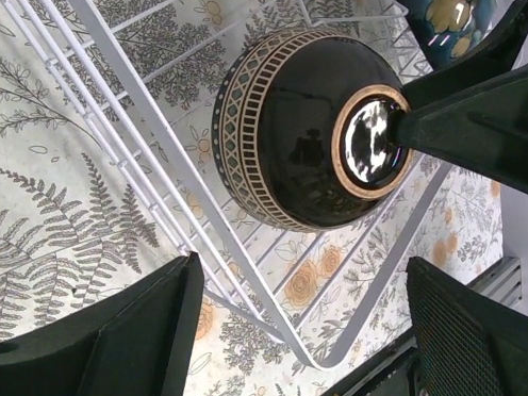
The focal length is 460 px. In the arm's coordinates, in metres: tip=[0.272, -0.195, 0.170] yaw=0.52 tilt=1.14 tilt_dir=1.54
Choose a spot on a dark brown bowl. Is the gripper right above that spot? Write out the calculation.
Dark brown bowl: at (310, 161)
Where the gripper would land: (88, 239)
Gap right in the image ≈ 0.041 m
Gap up in the image ≈ 0.037 m
Image right, in the arm's axes = (cos(yaw), sin(yaw)) = (cos(0.52), sin(0.52)) = (0.868, 0.497)
Image up, in the arm's axes = (-sin(yaw), cos(yaw)) = (-0.497, 0.868)
Move = gap right × image right + gap up × image up = 0.041 × (0.868, 0.497) + 0.037 × (-0.497, 0.868) = (0.017, 0.052) m
New position = tip + move = (0.272, -0.195) + (0.017, 0.052) = (0.289, -0.143) m
Distance to move = √(0.017² + 0.052²) = 0.055 m
Lined up (within 0.02 m)? 0.055 ≥ 0.02, so no
